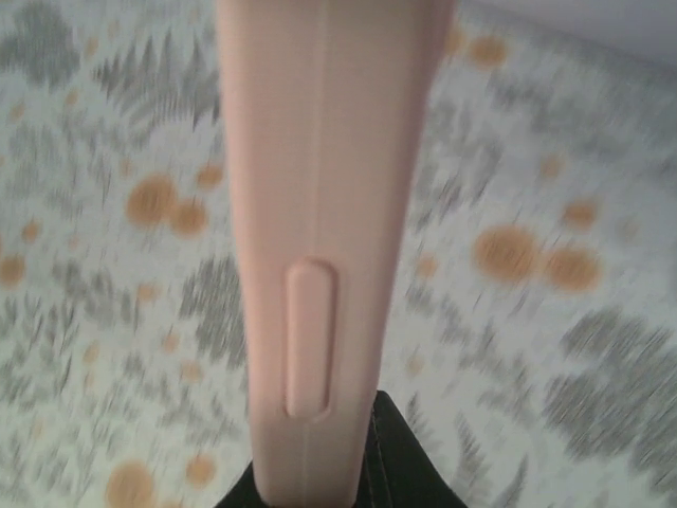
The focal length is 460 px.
When the surface at (643, 259) and the surface at (401, 107) are compared by distance to the camera, the closer is the surface at (401, 107).
Along the optical axis, the surface at (606, 58) is offset behind the surface at (635, 344) by 5 centimeters.
The distance from the camera to the surface at (611, 213) is 29 centimeters.
Relative to the camera, the surface at (182, 419) sits at a depth of 32 centimeters.
The real-world distance between the surface at (643, 259) and the surface at (401, 107) is approximately 30 centimeters.
The surface at (635, 344) and the surface at (182, 419) sit about 30 centimeters from each other.
